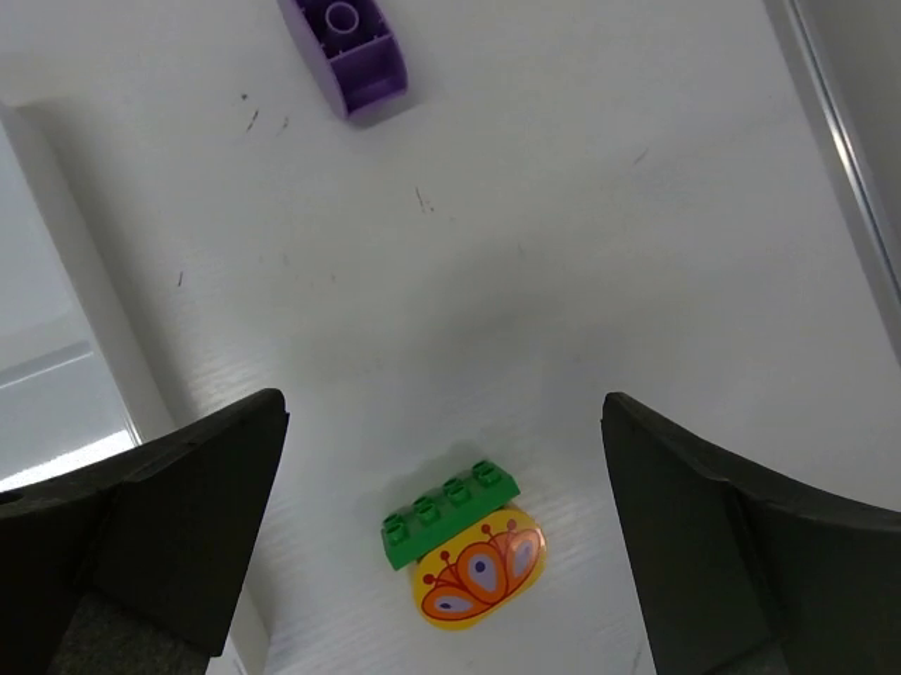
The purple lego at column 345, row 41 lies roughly 165 mm from the fingertips.
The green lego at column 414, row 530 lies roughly 114 mm from the fingertips.
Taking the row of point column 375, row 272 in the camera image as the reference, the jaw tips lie below it.
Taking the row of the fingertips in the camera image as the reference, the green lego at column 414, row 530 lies below it.
